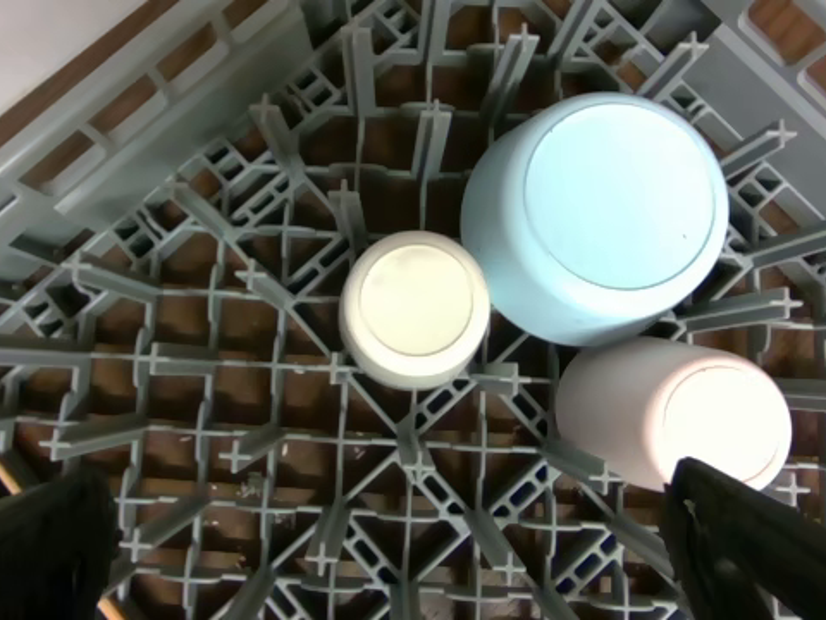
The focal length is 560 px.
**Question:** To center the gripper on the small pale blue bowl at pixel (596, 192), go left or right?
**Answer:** right

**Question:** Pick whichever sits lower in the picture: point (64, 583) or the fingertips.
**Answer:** point (64, 583)

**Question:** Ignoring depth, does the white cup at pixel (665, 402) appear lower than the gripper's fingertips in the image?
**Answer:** no

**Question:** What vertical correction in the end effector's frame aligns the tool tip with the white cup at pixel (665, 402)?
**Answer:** down: 2.1 inches

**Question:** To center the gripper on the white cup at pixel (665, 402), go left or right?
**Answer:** right

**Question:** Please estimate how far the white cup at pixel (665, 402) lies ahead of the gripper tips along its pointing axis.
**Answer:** 4.5 inches

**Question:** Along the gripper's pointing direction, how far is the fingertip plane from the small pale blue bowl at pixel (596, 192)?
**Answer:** 6.3 inches

